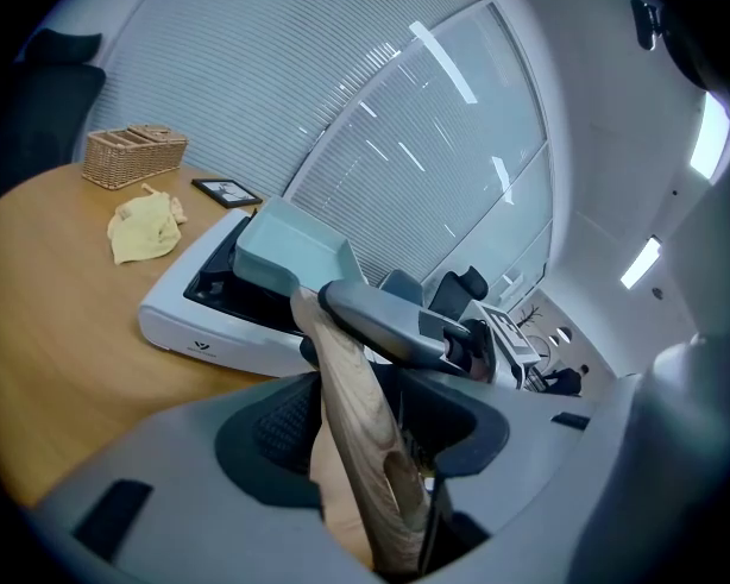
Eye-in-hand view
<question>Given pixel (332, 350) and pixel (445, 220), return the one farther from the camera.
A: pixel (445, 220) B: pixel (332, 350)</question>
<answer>A</answer>
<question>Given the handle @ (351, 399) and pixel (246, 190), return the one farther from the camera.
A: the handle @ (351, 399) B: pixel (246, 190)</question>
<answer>B</answer>
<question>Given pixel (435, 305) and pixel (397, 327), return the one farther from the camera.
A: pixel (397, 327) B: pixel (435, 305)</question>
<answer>B</answer>
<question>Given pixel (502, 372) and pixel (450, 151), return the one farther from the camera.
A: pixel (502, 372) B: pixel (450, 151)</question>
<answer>B</answer>
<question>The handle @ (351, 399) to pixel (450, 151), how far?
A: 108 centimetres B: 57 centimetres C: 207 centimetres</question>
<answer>A</answer>
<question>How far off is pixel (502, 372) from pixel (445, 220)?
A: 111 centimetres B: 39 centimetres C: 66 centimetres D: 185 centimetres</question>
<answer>A</answer>
